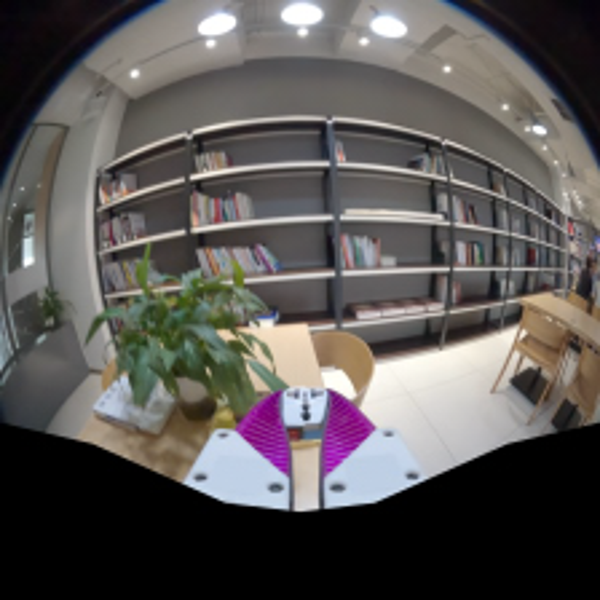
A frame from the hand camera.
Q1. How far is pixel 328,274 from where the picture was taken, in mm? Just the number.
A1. 1683

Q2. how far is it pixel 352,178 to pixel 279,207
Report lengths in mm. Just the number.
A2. 681

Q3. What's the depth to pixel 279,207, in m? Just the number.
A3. 1.830

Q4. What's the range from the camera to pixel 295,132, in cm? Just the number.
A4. 165.5

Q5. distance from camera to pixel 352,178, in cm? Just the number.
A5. 180.0

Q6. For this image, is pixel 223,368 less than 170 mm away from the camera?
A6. nope

